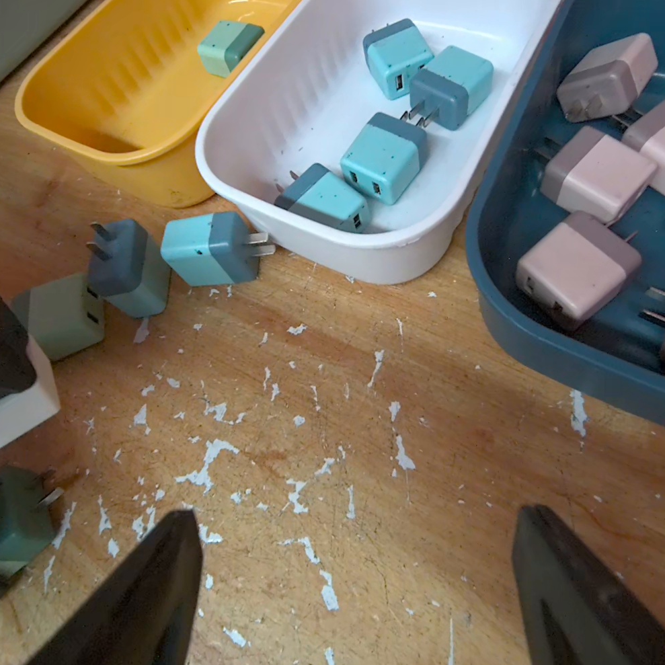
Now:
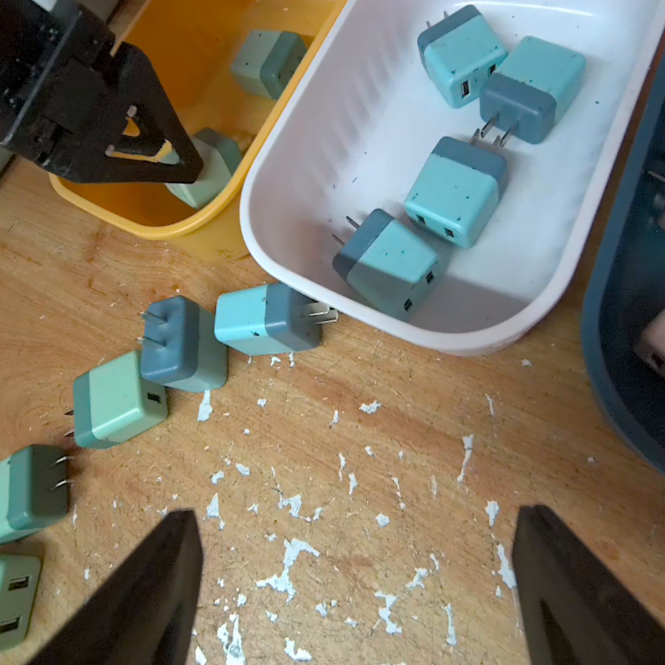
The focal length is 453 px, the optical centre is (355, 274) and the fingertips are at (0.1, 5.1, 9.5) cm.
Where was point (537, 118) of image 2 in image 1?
[453, 104]
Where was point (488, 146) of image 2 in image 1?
[413, 124]
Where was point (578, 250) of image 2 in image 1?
[472, 170]
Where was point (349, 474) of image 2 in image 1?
[272, 384]
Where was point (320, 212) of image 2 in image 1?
[267, 171]
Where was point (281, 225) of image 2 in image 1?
[231, 166]
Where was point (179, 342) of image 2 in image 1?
[127, 256]
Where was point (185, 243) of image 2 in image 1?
[139, 178]
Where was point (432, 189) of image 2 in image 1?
[364, 150]
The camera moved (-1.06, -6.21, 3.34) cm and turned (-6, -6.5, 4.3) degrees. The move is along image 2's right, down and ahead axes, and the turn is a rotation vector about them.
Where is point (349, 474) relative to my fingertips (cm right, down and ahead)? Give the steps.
Match in image 1: (272, 384)
Lens distortion: small
Without the rotation = (272, 384) rotated by (6, 6.5, -4.3) degrees = (332, 338)
Disparity in y = 338 - 474 = -136 px
Pixels from centre = 338 - 274 = 64 px
Depth = (focal length × move down - pixels from centre × move ahead) / disparity = (453 × (-6.21) - 64 × 3.34) / (-136) = (-2813.13 - 213.76) / (-136) = -3026.89 / (-136) = 22.3 cm
Right of the camera ≈ -0.3 cm
Down from the camera ≈ 9.1 cm
From the fingertips = (right, down, depth) - fingertips = (-0.3, 9.1, 22.3) - (0.1, 5.1, 9.5) = (-0.4, 4.0, 12.8) cm
Between the fingers? no
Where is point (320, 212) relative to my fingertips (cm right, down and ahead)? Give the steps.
Match in image 1: (267, 171)
Lens distortion: small
Without the rotation = (267, 171) rotated by (6, 6.5, -4.3) degrees = (308, 127)
Disparity in y = 127 - 212 = -85 px
Pixels from centre = 127 - 274 = -147 px
Depth = (focal length × move down - pixels from centre × move ahead) / disparity = (453 × (-6.21) - (-147) × 3.34) / (-85) = (-2813.13 - (-490.98)) / (-85) = -2322.15 / (-85) = 27.3 cm
Right of the camera ≈ -2.1 cm
Down from the camera ≈ -3.5 cm
From the fingertips = (right, down, depth) - fingertips = (-2.1, -3.5, 27.3) - (0.1, 5.1, 9.5) = (-2.2, -8.6, 17.8) cm
Between the fingers? no
